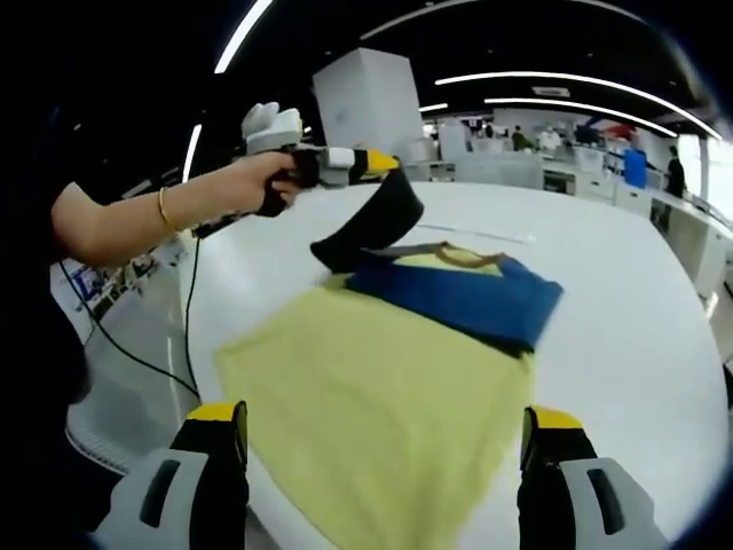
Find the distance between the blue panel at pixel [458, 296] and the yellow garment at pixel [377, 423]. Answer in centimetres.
About 19.2 cm, straight-line.

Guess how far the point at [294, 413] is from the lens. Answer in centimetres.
Around 21.1 cm.

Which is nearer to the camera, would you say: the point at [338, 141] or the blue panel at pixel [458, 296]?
Closer: the blue panel at pixel [458, 296]

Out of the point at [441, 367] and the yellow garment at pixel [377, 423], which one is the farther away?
The farther one is the point at [441, 367].

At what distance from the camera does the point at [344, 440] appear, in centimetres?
The point at [344, 440] sits about 17.9 cm away.

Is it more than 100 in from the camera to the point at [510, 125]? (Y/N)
Y

